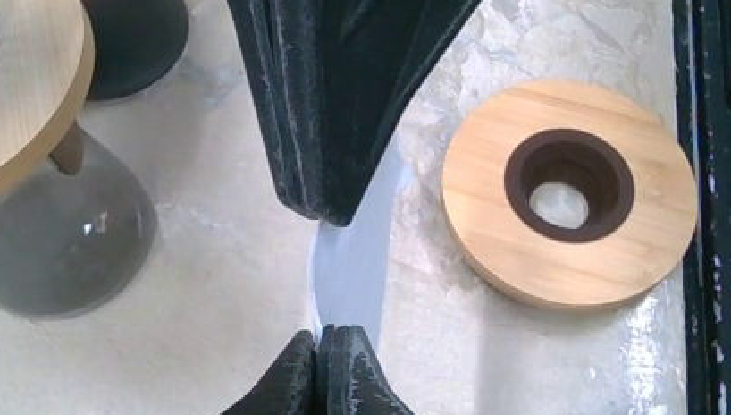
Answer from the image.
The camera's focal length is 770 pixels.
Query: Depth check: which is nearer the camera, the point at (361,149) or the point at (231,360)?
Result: point at (361,149)
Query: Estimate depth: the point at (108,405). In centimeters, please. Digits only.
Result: 34.4
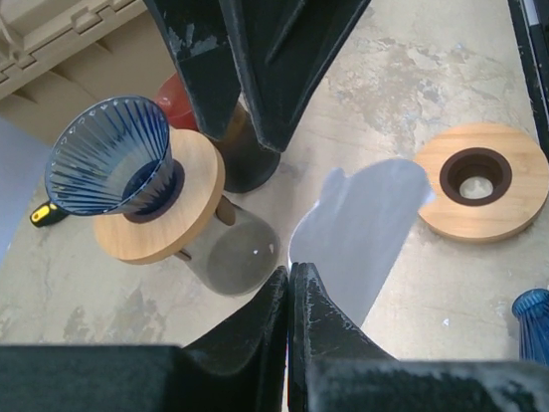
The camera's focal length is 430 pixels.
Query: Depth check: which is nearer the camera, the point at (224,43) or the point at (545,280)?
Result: point at (224,43)
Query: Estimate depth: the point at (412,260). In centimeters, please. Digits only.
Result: 37.8
